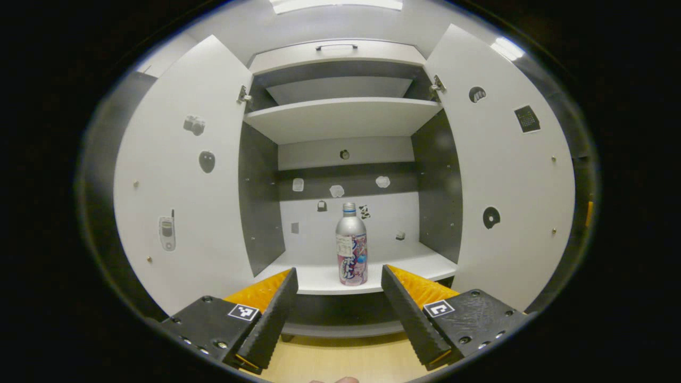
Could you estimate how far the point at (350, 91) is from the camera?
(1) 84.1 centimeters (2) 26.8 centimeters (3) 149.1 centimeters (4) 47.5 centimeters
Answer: 4
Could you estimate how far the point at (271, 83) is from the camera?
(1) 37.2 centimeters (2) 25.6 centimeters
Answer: 1
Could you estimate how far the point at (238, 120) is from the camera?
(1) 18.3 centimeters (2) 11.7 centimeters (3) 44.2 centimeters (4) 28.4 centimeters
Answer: 4
